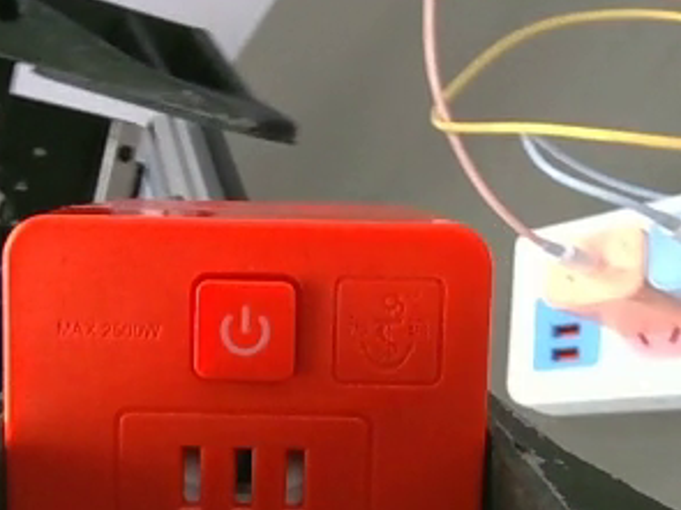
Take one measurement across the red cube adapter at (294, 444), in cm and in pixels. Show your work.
Physical size ≈ 5.9 cm
Opposite edges: (4, 436), (482, 450)
Size in the image = √((482 - 4)² + (450 - 436)²) = 478 px
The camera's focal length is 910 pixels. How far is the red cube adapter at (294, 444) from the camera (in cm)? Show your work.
Distance = focal length · physical size / size in the image = 910 · 5.9 / 478 = 11.2 cm
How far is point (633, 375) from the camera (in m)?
0.34
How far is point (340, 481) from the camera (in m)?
0.11
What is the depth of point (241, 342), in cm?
10.8
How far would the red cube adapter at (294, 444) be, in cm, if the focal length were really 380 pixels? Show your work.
Distance = focal length · physical size / size in the image = 380 · 5.9 / 478 = 4.7 cm
